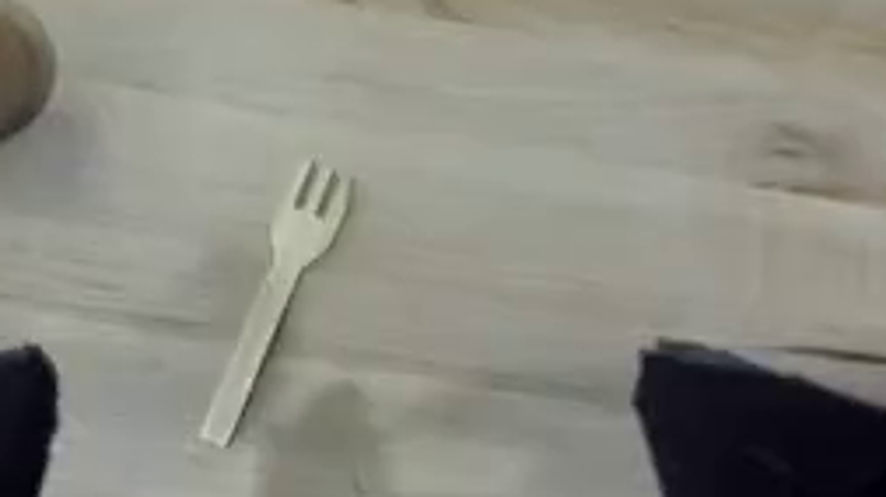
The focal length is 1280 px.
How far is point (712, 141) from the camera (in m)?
0.49
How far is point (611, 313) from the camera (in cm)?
47.9
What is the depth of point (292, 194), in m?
0.48
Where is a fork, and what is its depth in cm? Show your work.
Position in the image: (316, 197)
Edges: (200, 435), (332, 172)
Apparent size = √((332 - 200)² + (435 - 172)²) = 294 px
Actual size ≈ 11.0 cm
Distance = focal length × actual size / apparent size = 1280 × 11.0 / 294 = 47.9 cm
